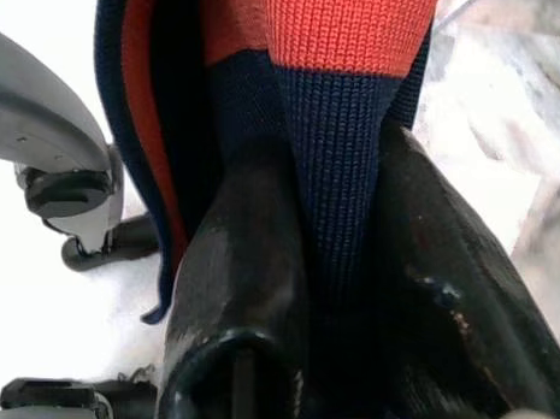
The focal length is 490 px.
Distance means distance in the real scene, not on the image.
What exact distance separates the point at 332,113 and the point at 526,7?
3.823 feet

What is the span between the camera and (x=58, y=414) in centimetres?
41.9

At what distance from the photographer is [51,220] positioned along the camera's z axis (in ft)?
1.596

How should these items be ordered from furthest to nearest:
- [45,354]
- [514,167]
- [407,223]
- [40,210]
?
[514,167] > [45,354] > [40,210] > [407,223]

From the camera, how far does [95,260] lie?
2.518 feet

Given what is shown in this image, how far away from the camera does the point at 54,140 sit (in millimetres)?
378

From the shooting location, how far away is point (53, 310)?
77.7 centimetres

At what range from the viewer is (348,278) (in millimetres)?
66

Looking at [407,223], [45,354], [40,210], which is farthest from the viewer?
[45,354]

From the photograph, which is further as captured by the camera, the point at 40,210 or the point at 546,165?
the point at 546,165

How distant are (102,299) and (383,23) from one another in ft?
2.626

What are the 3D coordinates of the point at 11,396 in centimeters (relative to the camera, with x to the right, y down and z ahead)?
(-24.0, 16.7, 44.0)

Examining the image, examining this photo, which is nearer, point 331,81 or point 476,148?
point 331,81

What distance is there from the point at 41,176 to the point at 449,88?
783 mm

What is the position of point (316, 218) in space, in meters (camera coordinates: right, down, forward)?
(0.005, 0.001, 0.065)

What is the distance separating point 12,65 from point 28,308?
0.569 m

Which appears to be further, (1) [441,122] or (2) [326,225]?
(1) [441,122]

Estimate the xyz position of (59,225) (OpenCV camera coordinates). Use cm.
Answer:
(-23.3, 1.7, 51.2)

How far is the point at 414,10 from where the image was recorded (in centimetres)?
6.1

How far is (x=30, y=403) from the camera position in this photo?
1.417ft

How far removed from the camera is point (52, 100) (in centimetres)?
35.8

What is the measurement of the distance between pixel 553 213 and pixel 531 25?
16.11 inches

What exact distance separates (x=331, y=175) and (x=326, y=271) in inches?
0.51
